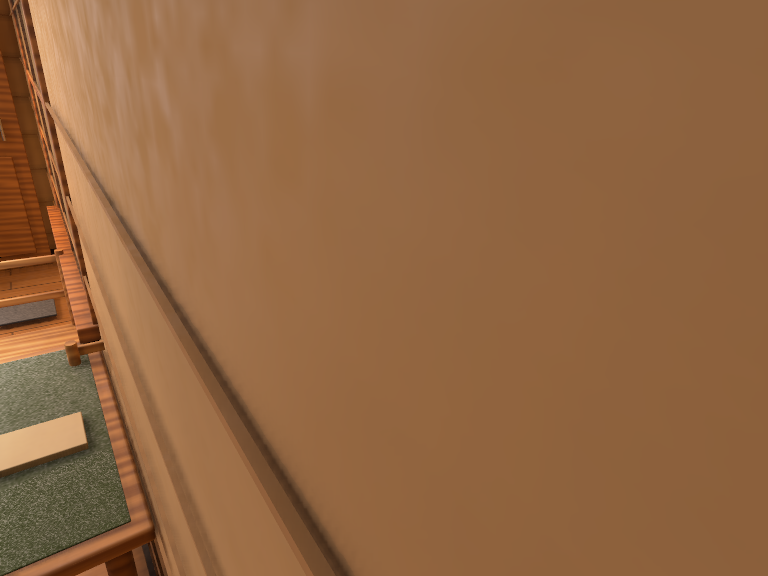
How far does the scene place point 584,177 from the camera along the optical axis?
7.1cm

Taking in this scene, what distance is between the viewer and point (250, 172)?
181 mm

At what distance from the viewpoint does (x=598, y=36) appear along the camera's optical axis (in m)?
0.065

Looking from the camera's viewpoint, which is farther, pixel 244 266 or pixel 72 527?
pixel 72 527

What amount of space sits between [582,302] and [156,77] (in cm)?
28.6

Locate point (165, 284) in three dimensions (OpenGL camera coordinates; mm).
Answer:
(-180, 3, -384)

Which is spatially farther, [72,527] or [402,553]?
[72,527]

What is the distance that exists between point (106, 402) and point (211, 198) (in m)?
1.422

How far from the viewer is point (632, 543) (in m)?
0.076

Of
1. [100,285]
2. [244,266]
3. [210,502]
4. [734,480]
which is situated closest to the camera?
[734,480]

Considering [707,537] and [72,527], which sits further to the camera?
[72,527]

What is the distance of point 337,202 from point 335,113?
0.024 m

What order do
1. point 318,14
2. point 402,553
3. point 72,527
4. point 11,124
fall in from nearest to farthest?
1. point 318,14
2. point 402,553
3. point 72,527
4. point 11,124

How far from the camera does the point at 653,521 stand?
73mm

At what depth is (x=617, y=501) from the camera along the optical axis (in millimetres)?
77

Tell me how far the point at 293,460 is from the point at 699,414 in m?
0.176

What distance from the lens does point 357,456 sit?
0.154 metres

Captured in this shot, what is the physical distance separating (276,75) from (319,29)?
3.0 centimetres

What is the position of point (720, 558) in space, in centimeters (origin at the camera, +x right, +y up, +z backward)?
(4.7, -3.8, -6.5)

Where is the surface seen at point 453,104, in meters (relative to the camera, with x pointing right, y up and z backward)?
(0.013, 0.035, -0.089)

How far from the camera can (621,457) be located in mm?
75

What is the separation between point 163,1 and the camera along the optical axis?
0.231 meters

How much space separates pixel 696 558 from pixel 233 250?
0.198 meters
